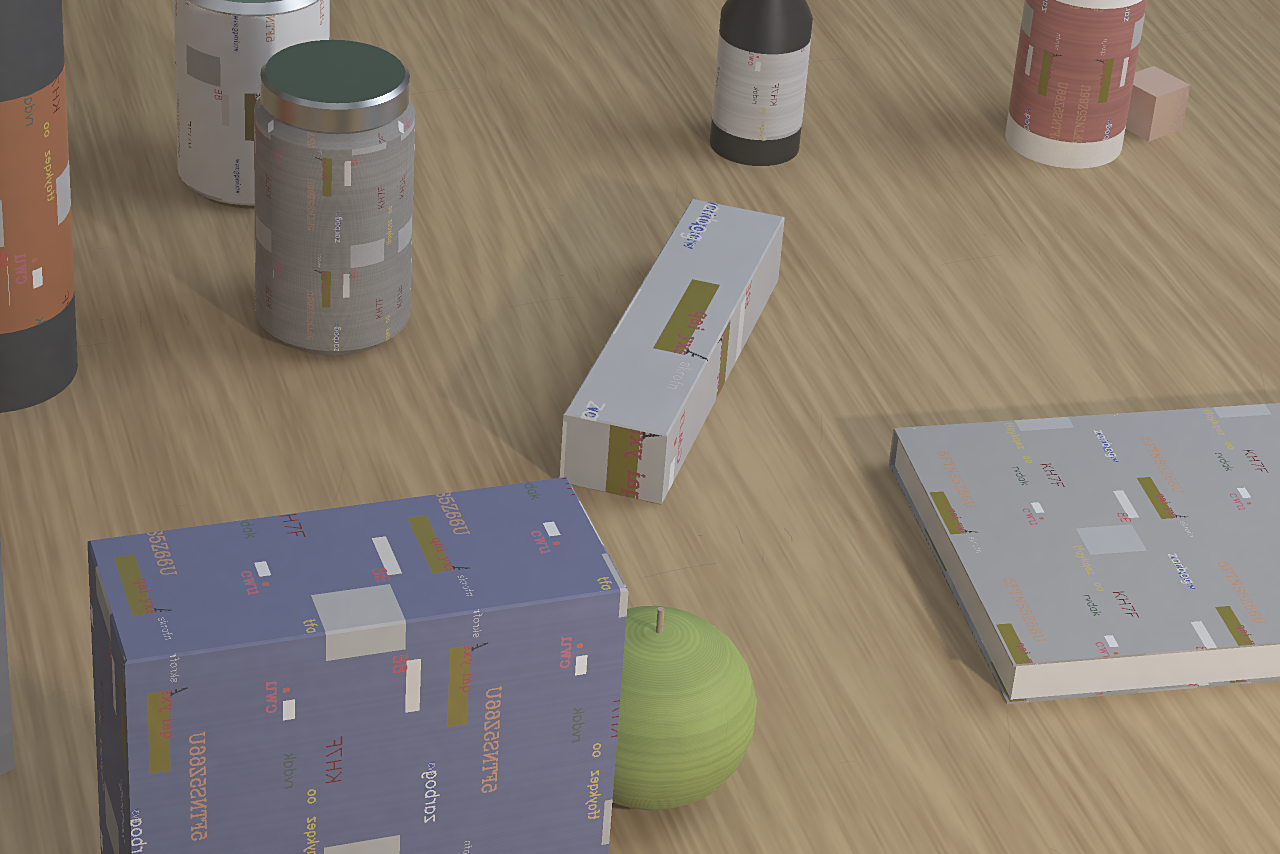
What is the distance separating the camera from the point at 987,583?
122.6 centimetres

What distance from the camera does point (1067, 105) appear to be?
5.096 feet

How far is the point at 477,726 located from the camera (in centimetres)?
91.2

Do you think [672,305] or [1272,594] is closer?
[1272,594]

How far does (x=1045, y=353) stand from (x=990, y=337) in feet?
0.090

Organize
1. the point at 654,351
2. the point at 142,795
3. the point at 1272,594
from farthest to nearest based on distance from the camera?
the point at 654,351, the point at 1272,594, the point at 142,795

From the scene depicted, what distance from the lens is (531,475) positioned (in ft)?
4.282

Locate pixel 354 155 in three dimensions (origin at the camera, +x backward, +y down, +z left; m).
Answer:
(-1.315, -0.117, 0.123)

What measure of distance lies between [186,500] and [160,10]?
18.46 inches

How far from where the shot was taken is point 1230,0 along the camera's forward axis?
175.9 centimetres

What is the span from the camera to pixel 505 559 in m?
0.910

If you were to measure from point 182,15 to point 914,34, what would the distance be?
0.449m

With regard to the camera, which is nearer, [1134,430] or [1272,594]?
[1272,594]

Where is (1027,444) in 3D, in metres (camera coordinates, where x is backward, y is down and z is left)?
(-1.314, 0.008, -0.168)

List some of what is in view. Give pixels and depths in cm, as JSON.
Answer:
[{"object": "jar", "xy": [333, 196], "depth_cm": 132.4}]

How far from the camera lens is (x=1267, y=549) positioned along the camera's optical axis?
49.58 inches

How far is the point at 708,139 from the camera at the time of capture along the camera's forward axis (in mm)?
1573

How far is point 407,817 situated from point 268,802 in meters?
0.045
